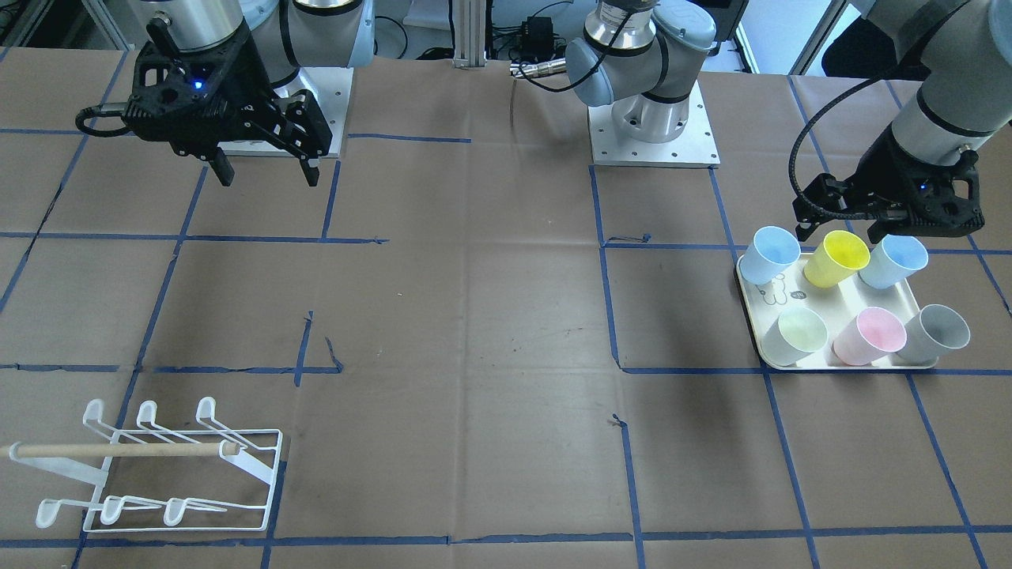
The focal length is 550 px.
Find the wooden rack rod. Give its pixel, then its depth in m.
(218, 448), 0.605 m
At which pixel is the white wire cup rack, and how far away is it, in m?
(226, 494), 0.748 m
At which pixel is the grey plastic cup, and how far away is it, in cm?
(938, 328), 87.8 cm
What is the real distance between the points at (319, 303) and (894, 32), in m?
0.815
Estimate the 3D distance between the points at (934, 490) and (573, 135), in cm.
83.5
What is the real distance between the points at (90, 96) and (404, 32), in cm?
142.6
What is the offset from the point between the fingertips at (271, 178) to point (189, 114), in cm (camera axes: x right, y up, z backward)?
1.3, 1.4, 17.5
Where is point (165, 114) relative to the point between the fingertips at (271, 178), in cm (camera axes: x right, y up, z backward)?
-0.4, 1.3, 17.6
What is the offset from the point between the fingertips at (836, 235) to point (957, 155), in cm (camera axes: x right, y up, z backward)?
0.2, 5.7, 18.4
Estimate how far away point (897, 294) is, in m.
0.954
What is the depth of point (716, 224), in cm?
102.6
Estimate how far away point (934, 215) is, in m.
0.509
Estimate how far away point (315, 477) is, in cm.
76.5
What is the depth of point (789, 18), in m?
2.636
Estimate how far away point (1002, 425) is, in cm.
85.3
